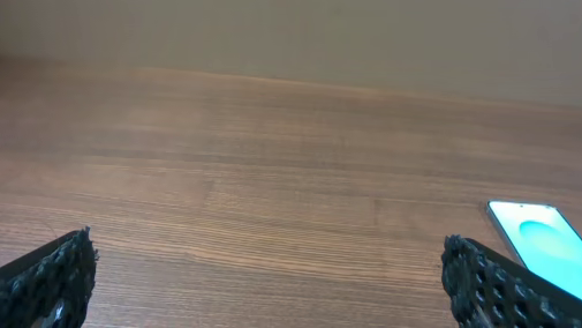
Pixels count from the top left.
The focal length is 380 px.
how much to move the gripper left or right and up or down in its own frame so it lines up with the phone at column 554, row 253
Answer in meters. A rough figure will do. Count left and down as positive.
(-0.24, 0.17)
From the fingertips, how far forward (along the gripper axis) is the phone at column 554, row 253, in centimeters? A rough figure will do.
17
